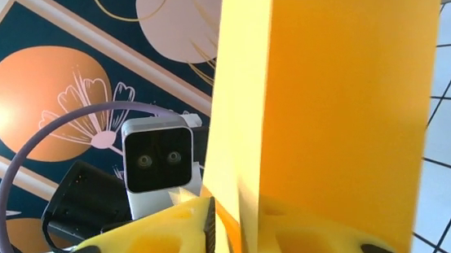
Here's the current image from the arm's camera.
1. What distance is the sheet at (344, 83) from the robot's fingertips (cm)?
Distance is 6.1 centimetres.
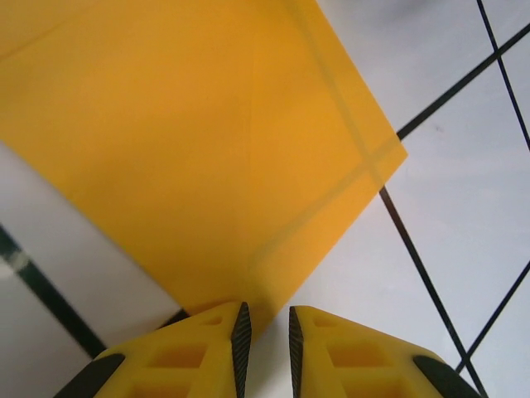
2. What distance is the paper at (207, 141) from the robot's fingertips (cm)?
Distance is 5.4 centimetres.
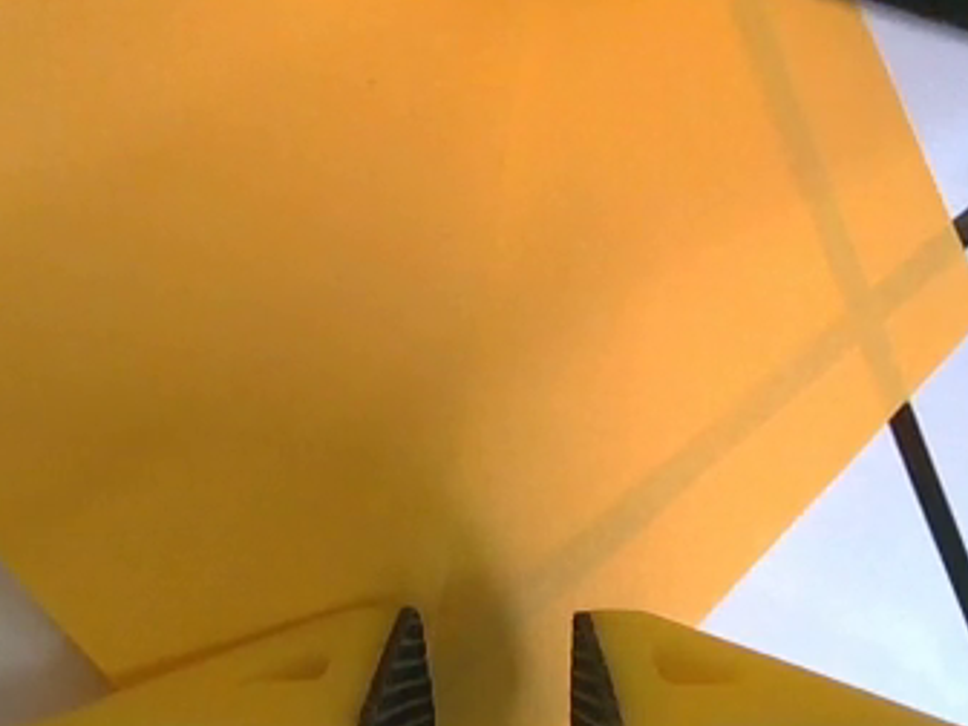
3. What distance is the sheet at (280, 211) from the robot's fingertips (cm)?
Distance is 4.1 centimetres.
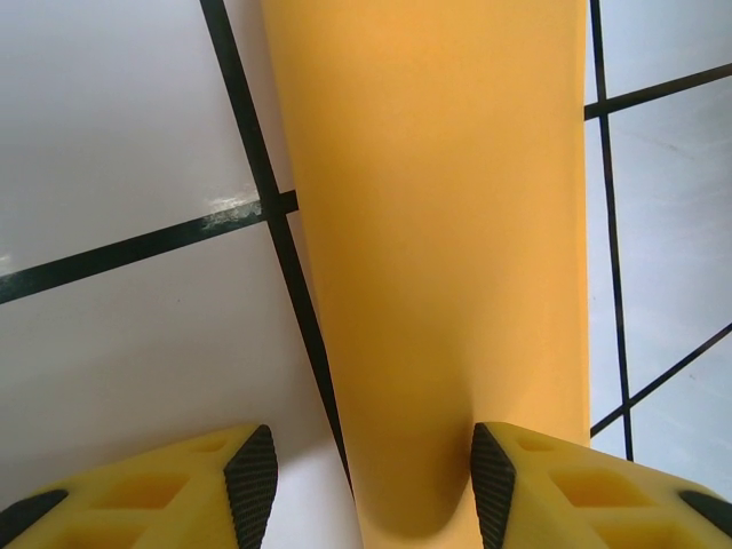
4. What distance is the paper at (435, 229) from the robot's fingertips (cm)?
Distance is 4.6 centimetres.
